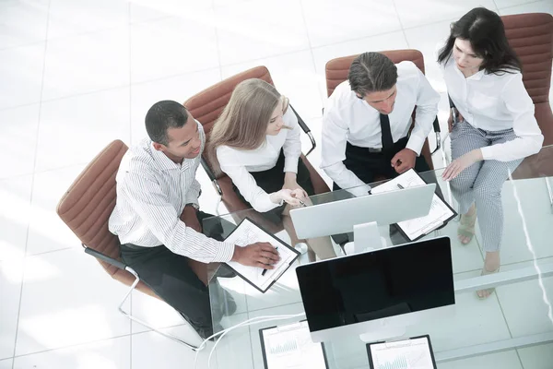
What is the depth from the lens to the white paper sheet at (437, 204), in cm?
225.0
